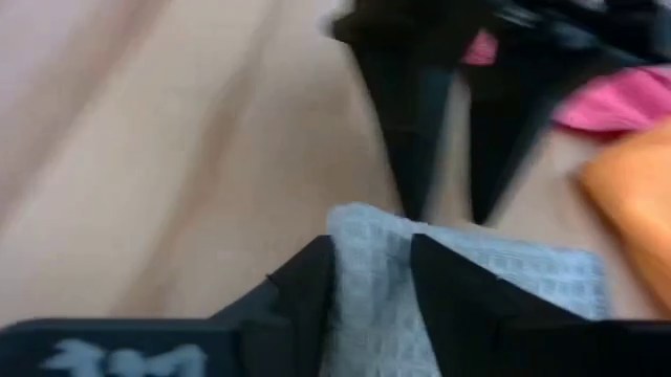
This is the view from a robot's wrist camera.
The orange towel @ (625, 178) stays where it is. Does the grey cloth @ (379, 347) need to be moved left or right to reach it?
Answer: Right
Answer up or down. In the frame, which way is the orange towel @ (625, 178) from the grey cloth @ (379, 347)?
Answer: Up
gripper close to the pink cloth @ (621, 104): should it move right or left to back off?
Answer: Left
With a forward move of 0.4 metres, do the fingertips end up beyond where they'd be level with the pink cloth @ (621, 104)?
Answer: Yes
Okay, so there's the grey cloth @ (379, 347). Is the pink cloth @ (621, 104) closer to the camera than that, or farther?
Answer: Farther
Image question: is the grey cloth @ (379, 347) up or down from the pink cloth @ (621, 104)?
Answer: Down
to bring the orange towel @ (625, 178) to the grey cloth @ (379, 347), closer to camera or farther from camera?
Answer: Closer
